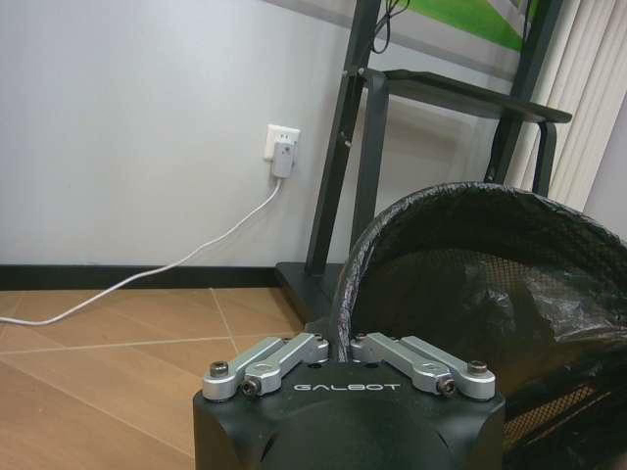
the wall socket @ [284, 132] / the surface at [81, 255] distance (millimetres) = 546
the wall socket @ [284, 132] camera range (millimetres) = 948
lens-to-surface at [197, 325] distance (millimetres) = 834
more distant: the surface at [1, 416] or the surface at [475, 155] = surface at [475, 155]
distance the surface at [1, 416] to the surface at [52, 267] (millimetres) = 386
